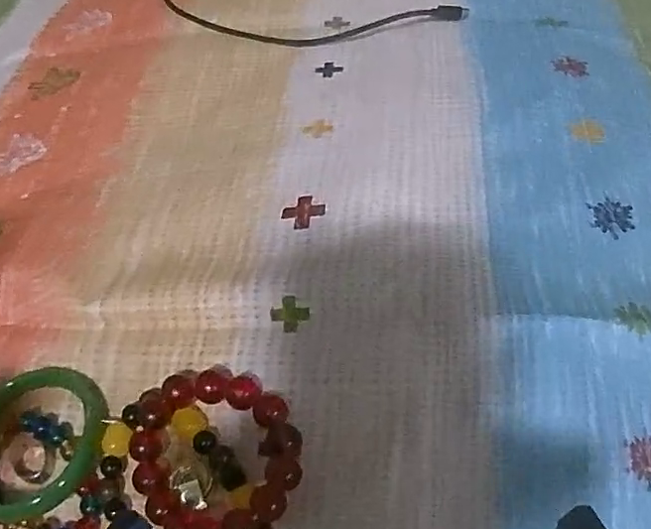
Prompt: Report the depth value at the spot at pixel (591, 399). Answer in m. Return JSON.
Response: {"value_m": 0.214}

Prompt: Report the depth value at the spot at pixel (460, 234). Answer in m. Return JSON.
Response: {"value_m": 0.268}

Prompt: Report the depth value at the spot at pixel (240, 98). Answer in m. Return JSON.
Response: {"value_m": 0.346}

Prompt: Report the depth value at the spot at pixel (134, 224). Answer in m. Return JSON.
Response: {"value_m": 0.299}

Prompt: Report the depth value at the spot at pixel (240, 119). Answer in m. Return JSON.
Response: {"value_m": 0.336}

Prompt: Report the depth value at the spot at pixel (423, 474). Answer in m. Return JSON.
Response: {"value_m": 0.208}

